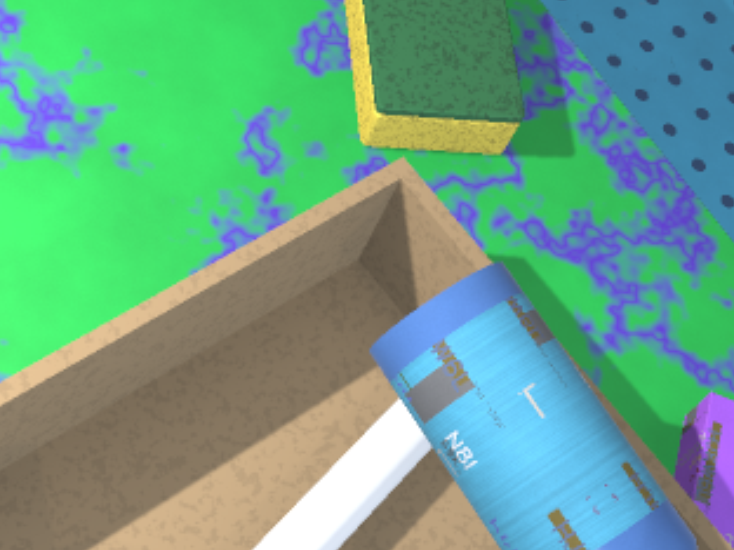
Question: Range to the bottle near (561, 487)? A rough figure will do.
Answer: 61 cm

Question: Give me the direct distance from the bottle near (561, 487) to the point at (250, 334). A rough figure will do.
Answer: 18 cm

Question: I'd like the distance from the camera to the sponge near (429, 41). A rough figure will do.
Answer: 80 cm

